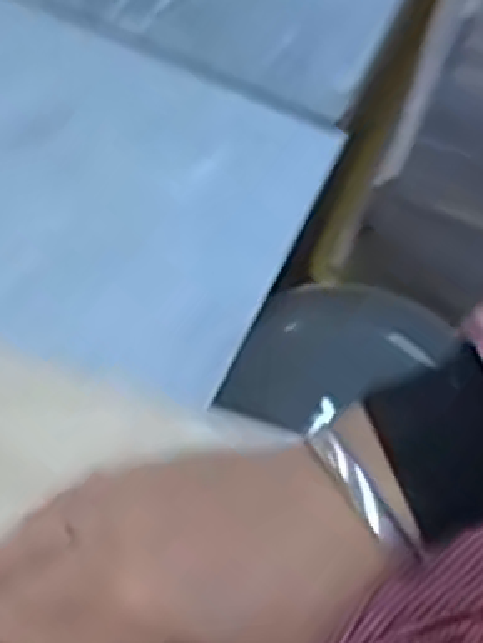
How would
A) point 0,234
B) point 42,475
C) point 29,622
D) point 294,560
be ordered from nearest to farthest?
1. point 294,560
2. point 29,622
3. point 42,475
4. point 0,234

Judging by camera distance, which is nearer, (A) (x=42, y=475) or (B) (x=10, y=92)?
(A) (x=42, y=475)

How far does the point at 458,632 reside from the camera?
48.9 centimetres

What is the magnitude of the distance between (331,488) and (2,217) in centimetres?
22.9

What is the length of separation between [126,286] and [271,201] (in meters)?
0.079

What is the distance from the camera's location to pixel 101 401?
0.433 m

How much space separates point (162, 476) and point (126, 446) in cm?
8.9

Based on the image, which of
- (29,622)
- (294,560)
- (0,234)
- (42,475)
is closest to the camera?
(294,560)

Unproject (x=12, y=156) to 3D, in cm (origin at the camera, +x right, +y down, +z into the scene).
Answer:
(-11.0, -8.0, 48.4)

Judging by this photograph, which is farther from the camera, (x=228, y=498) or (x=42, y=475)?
(x=42, y=475)

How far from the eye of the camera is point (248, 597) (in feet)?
1.071

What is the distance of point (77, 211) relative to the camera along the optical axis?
1.572ft

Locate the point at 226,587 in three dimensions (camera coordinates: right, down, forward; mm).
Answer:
(-5, 86, 327)

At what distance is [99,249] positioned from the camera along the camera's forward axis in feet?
1.557

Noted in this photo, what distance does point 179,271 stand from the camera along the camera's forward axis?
1.538 ft

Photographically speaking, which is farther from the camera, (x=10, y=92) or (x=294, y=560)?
(x=10, y=92)

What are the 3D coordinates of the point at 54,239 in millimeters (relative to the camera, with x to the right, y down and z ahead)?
(-88, -39, 475)

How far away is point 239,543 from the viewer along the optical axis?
329 mm

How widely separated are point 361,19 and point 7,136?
0.600 feet

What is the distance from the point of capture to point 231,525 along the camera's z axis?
330mm

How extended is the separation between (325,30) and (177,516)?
274 millimetres

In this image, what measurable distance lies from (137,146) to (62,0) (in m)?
0.087

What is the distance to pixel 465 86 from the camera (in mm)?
548
